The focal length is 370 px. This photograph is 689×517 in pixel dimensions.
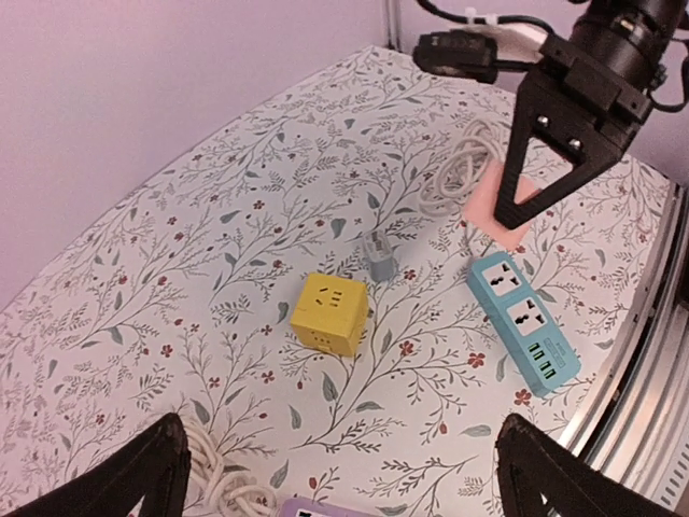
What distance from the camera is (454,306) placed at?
0.38 meters

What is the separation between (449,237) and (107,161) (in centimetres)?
54.4

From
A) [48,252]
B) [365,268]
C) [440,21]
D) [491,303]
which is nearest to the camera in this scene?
[491,303]

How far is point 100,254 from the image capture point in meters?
0.50

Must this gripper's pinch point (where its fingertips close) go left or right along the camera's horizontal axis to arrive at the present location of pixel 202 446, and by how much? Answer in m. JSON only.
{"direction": "left", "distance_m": 0.129}

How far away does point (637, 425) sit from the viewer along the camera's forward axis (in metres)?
0.27

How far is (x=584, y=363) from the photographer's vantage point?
320 mm

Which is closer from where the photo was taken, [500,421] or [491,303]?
[500,421]

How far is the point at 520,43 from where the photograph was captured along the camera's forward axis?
175mm

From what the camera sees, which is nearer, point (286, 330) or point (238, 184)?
point (286, 330)

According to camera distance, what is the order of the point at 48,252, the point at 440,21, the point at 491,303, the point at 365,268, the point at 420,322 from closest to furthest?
the point at 491,303 → the point at 420,322 → the point at 365,268 → the point at 48,252 → the point at 440,21

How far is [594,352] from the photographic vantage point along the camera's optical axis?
1.064 ft

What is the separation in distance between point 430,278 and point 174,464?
358 mm

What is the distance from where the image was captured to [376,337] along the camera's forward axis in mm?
376

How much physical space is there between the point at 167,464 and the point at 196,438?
26.0 centimetres

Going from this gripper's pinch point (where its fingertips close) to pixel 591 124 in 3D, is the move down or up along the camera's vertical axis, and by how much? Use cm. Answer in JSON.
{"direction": "up", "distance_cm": 11.9}

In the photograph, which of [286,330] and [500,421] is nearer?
[500,421]

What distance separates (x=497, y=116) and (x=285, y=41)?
42.0 centimetres

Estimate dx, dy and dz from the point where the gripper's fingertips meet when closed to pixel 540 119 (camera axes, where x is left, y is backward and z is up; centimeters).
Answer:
(-11.1, -8.2, 12.7)

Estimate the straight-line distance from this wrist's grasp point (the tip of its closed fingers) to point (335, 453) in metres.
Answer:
0.26

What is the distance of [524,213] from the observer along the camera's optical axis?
196mm

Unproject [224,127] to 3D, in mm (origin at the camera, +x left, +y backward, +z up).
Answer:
(222, -647, 237)

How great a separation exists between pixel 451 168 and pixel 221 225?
0.33m

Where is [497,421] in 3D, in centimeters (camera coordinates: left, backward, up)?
(-15.1, -30.6, -16.2)

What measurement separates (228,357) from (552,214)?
443 millimetres

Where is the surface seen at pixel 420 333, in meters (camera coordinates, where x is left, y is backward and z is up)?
(-0.083, -0.372, -0.084)

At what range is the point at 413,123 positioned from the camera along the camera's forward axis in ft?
1.89
